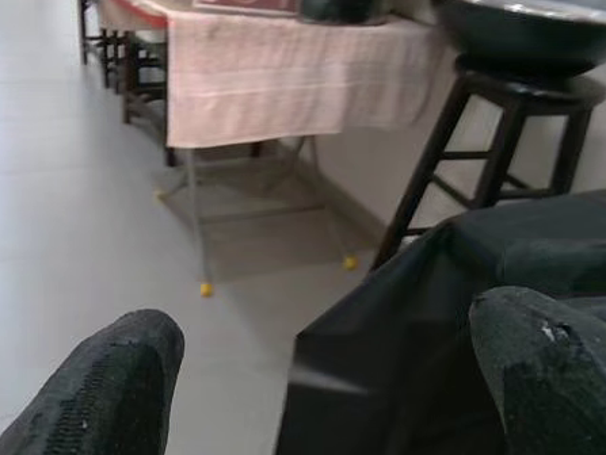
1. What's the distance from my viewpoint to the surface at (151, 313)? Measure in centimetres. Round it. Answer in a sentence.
The surface at (151, 313) lies at roughly 10 cm from the camera.
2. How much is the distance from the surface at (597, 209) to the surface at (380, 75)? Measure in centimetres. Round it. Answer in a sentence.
The direct distance between the surface at (597, 209) and the surface at (380, 75) works out to 66 cm.
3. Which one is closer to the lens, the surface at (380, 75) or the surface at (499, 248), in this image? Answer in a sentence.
Between the surface at (380, 75) and the surface at (499, 248), the lens is nearest to the surface at (499, 248).
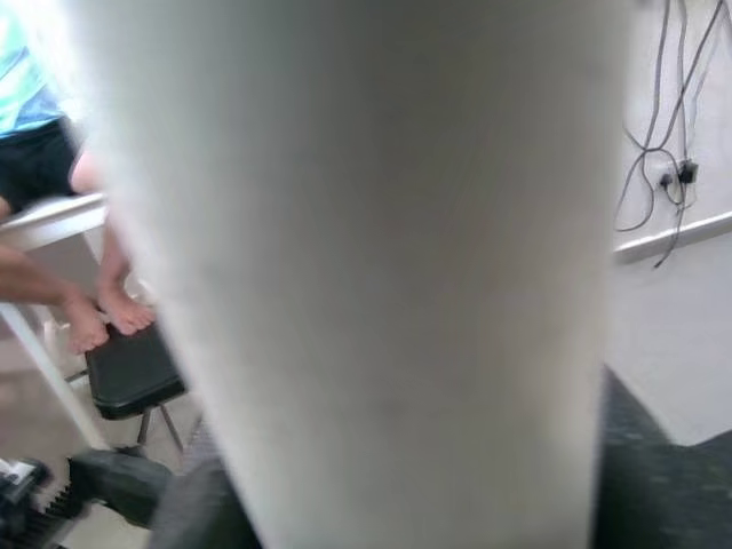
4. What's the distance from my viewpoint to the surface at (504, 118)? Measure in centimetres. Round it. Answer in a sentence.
The surface at (504, 118) lies at roughly 5 cm from the camera.
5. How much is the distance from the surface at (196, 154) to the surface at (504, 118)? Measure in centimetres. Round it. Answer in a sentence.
The direct distance between the surface at (196, 154) and the surface at (504, 118) works out to 3 cm.
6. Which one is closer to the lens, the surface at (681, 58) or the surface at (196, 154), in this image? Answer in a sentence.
Between the surface at (681, 58) and the surface at (196, 154), the lens is nearest to the surface at (196, 154).
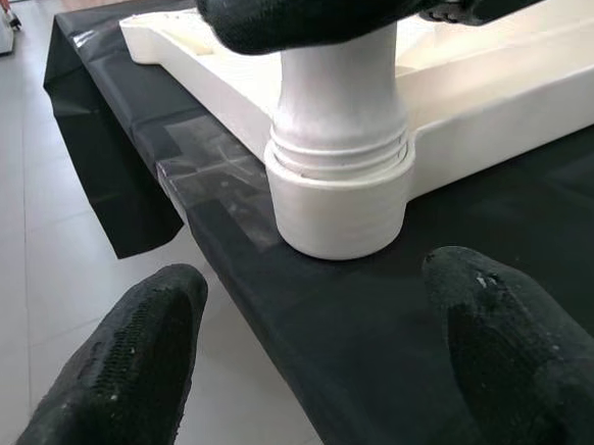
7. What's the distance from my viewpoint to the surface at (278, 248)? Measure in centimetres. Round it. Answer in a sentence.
The surface at (278, 248) lies at roughly 19 cm from the camera.
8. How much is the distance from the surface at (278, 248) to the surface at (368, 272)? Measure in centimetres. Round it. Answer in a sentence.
The direct distance between the surface at (278, 248) and the surface at (368, 272) works out to 4 cm.
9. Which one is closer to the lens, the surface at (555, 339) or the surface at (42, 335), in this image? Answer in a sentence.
Between the surface at (555, 339) and the surface at (42, 335), the lens is nearest to the surface at (555, 339).
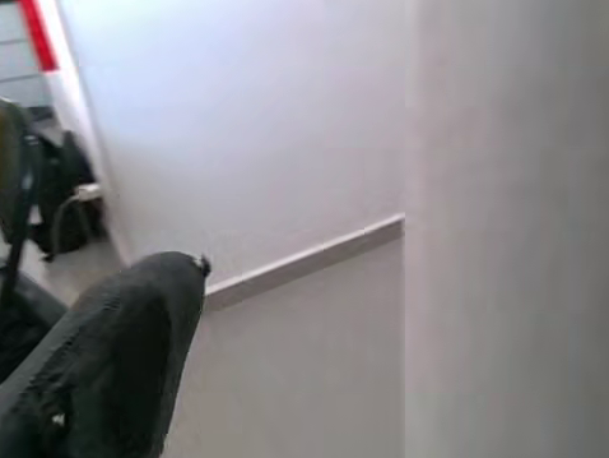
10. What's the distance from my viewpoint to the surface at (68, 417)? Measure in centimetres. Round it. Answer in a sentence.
The surface at (68, 417) lies at roughly 6 cm from the camera.
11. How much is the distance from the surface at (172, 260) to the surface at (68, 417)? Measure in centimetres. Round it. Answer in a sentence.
The direct distance between the surface at (172, 260) and the surface at (68, 417) works out to 3 cm.
